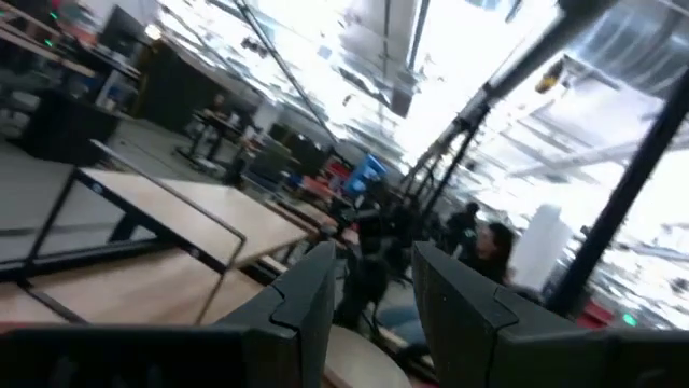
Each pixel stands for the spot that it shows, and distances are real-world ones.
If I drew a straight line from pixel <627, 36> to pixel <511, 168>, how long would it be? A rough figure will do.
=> ~2.6 m
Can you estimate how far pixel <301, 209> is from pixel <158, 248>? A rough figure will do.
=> ~1.5 m
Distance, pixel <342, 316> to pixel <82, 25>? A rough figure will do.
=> ~4.3 m
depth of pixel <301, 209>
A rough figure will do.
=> ~2.1 m
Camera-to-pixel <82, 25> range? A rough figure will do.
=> ~3.5 m
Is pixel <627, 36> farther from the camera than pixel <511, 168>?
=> Nope
